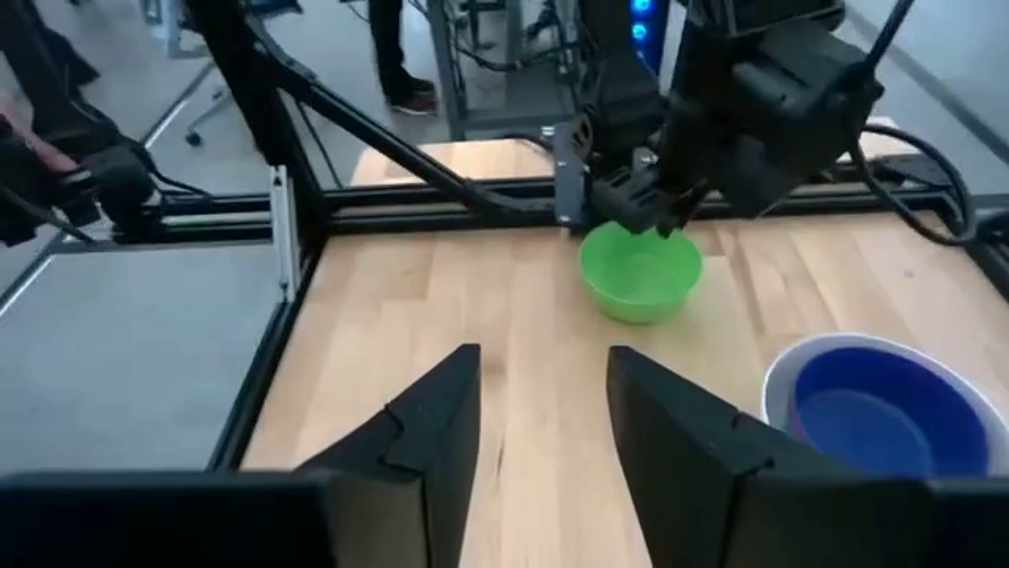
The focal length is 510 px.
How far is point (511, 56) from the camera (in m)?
2.468
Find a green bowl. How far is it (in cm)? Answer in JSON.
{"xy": [642, 267], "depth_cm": 55.3}
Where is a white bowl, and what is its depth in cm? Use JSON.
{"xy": [814, 346], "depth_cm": 41.0}
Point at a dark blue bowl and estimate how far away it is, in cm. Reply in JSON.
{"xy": [877, 411], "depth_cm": 41.2}
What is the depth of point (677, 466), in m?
0.074
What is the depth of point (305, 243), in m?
0.614
